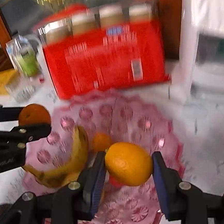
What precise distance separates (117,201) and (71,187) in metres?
0.193

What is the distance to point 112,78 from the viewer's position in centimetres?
35.8

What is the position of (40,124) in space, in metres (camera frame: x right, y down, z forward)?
(-0.083, 0.014, 0.169)

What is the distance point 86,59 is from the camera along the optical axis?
336 millimetres

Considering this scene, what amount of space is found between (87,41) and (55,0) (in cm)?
25.6

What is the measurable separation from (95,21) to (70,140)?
26.4 cm

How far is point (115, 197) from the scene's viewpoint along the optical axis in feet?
0.794

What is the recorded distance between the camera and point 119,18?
306mm

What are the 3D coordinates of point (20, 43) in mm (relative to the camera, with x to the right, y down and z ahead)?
(-325, -235, 447)

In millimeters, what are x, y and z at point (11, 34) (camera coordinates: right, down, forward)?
(-443, -331, 520)

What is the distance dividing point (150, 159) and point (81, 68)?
291 millimetres

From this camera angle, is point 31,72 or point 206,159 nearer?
point 206,159

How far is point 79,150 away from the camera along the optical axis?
0.279 metres

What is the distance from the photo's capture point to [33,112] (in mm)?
181

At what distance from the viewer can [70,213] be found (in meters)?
0.056

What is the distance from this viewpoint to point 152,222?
6.13 inches

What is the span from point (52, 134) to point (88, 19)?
258mm

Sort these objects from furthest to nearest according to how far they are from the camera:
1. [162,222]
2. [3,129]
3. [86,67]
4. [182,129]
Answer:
[3,129] → [86,67] → [182,129] → [162,222]

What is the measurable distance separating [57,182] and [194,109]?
0.314 m

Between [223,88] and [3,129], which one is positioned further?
[3,129]

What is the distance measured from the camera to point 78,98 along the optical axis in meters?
0.316

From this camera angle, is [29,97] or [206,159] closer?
[206,159]

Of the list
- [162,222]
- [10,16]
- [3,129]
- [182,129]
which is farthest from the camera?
[10,16]
